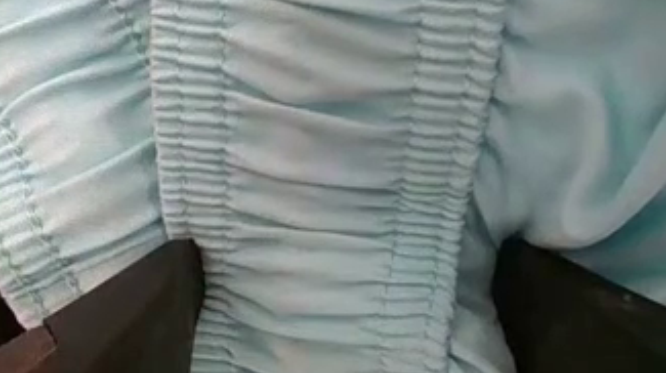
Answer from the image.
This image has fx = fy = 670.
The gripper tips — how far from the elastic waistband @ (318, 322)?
12 mm.
